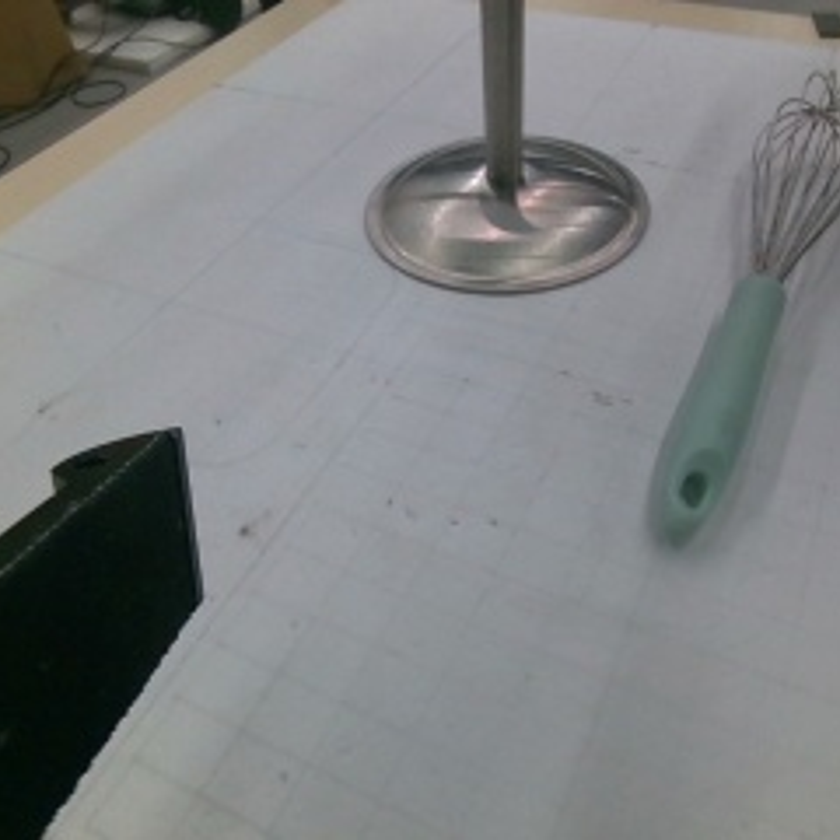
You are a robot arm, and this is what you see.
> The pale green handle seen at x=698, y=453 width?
27 millimetres
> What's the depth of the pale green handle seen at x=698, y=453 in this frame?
262 millimetres
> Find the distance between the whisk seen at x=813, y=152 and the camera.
438 millimetres
